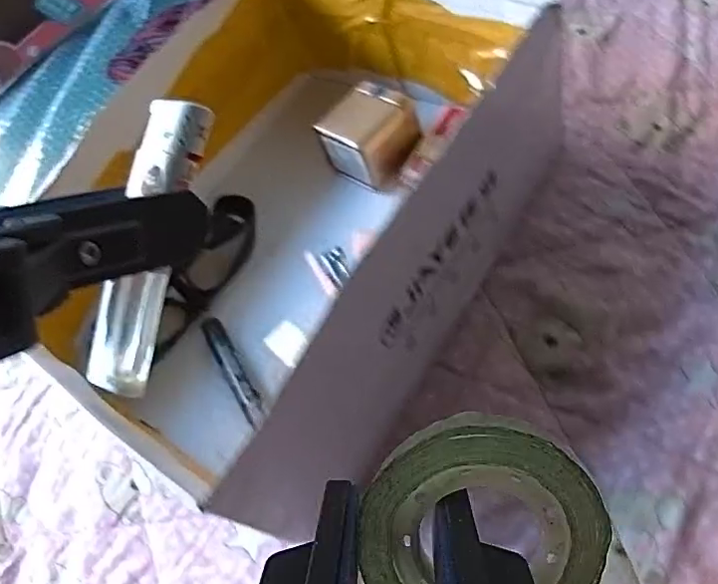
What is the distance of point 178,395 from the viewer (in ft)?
1.207

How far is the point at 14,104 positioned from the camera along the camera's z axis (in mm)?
654

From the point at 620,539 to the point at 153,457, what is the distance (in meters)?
0.217

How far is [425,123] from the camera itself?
1.389 feet

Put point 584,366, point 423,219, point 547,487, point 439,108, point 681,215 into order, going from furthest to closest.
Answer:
point 439,108 > point 681,215 > point 584,366 > point 423,219 > point 547,487

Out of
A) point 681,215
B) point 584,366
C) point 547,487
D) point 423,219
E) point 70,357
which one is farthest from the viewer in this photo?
point 70,357

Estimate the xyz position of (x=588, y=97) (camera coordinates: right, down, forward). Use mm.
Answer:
(164, -144, 410)

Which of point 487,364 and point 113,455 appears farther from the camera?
point 113,455

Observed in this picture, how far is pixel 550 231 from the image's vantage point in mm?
360

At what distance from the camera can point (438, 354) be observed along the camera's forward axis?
0.337m

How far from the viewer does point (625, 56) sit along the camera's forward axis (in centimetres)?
42.4

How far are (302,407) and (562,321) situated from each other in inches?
6.68

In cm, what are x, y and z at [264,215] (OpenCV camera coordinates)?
(-6.6, -5.3, 42.3)

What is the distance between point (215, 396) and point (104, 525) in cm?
11.0

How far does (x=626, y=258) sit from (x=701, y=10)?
0.936 ft

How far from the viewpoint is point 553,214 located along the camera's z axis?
0.365 metres

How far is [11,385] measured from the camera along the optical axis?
0.418 meters

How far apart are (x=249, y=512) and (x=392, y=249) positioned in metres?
0.118

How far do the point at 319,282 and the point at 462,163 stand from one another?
0.146 meters

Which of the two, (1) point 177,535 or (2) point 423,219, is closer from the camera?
(2) point 423,219

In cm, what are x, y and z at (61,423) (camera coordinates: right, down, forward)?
(-20.8, 8.7, 38.6)

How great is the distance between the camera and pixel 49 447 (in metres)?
0.378

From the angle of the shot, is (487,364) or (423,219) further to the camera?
(487,364)
